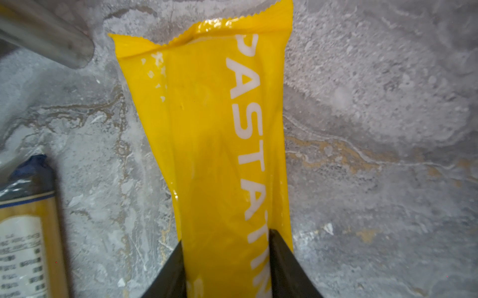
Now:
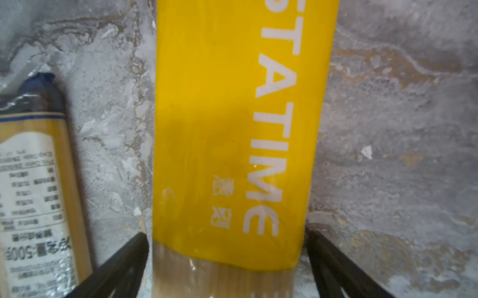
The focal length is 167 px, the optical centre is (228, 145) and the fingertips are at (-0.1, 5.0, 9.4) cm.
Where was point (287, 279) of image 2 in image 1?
out of view
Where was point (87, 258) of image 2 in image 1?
out of view
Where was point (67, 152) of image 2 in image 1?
[54, 228]
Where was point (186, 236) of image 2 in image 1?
out of view
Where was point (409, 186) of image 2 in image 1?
[368, 260]
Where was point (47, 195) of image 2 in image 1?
[32, 276]
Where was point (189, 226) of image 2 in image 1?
out of view
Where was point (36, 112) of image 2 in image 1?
[26, 197]
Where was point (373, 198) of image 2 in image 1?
[337, 271]
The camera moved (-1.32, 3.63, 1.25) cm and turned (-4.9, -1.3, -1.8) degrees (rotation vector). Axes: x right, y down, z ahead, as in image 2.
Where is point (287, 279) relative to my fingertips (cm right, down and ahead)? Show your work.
Same point in image 1: out of view, so can't triangulate
Depth by eye ≈ 7.6 cm
Right of the camera ≈ 2.8 cm
Down from the camera ≈ 5.7 cm
From the fingertips = (right, down, depth) - fingertips = (2.8, 5.7, 7.6) - (-0.1, 5.0, 9.4) = (2.9, 0.7, -1.8) cm
Between the fingers? maybe
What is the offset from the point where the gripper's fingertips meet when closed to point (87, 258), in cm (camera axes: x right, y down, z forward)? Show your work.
Same point in image 1: out of view, so can't triangulate
Depth by eye ≈ 11.6 cm
Right of the camera ≈ -9.8 cm
Down from the camera ≈ 7.4 cm
From the fingertips = (right, down, depth) - fingertips = (-9.8, 7.4, 11.6) - (-0.1, 5.0, 9.4) = (-9.7, 2.4, 2.2) cm
Between the fingers? no
